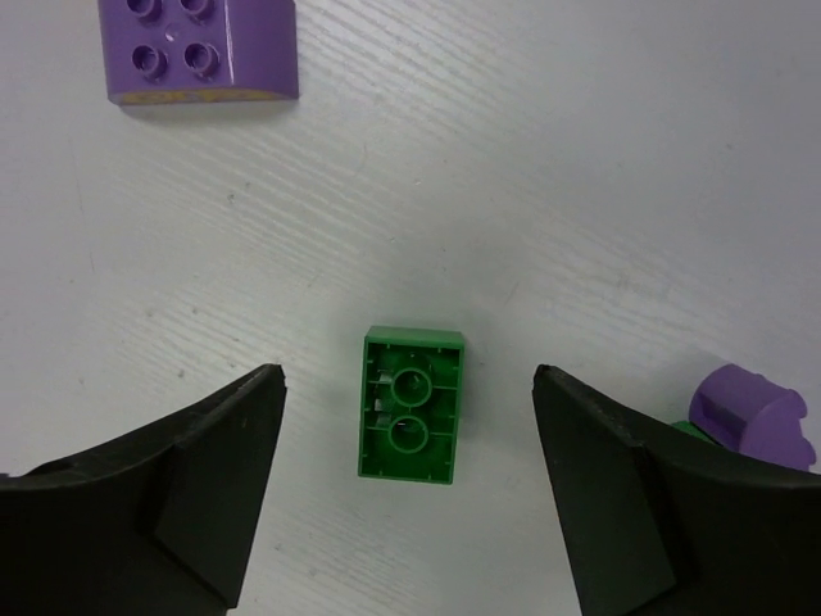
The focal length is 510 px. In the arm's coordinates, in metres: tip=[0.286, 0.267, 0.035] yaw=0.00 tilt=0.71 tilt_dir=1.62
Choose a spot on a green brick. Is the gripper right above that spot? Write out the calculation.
Green brick: pixel (412, 366)
Going straight down, the gripper lands at: (408, 367)
Gap right in the image: about 0.001 m
Gap up in the image: about 0.001 m
Image right, in the arm's axes = (cos(yaw), sin(yaw)) = (cos(0.00), sin(0.00)) = (1.000, 0.000)
Image up, in the arm's axes = (-sin(yaw), cos(yaw)) = (0.000, 1.000)
Move = gap right * image right + gap up * image up = 0.001 * (1.000, 0.000) + 0.001 * (0.000, 1.000) = (0.001, 0.001) m
New position = tip + move = (0.286, 0.267) + (0.001, 0.001) = (0.287, 0.268) m
Length of the move = sqrt(0.001^2 + 0.001^2) = 0.001 m
Lined up (within 0.02 m)? 0.001 < 0.02, so yes
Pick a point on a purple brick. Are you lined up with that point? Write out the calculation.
Purple brick: pixel (172, 50)
Going straight down, the gripper lands at: (408, 367)
Gap right in the image: about -0.069 m
Gap up in the image: about 0.097 m
Image right, in the arm's axes = (cos(yaw), sin(yaw)) = (cos(0.00), sin(0.00)) = (1.000, 0.000)
Image up, in the arm's axes = (-sin(yaw), cos(yaw)) = (0.000, 1.000)
Move = gap right * image right + gap up * image up = -0.069 * (1.000, 0.000) + 0.097 * (0.000, 1.000) = (-0.069, 0.097) m
New position = tip + move = (0.286, 0.267) + (-0.069, 0.097) = (0.217, 0.364) m
Length of the move = sqrt((-0.069)^2 + 0.097^2) = 0.119 m
Lined up (within 0.02 m)? 0.119 >= 0.02, so no
